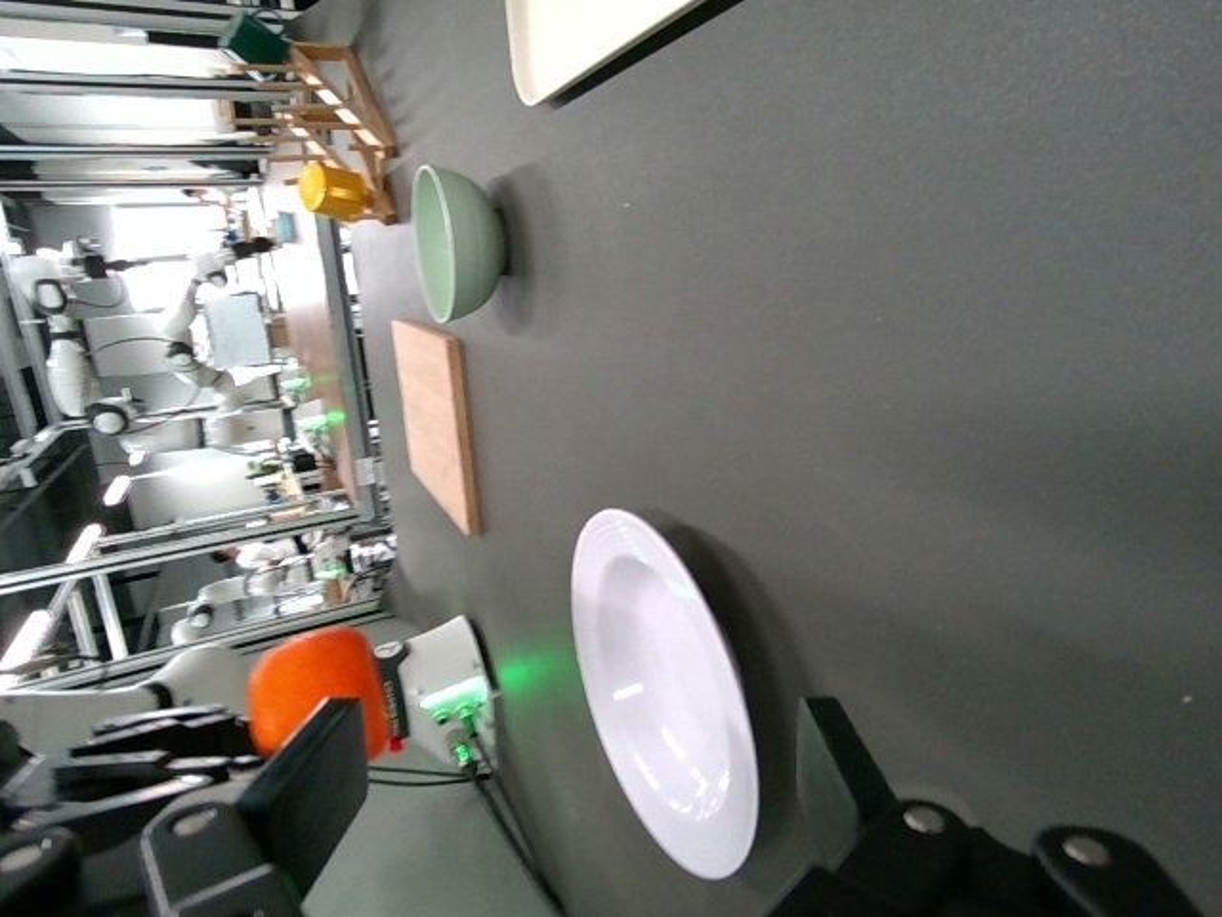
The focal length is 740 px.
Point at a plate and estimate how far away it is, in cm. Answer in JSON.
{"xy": [657, 690], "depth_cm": 49.3}
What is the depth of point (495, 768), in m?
1.057
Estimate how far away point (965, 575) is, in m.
0.265
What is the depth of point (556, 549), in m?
0.661
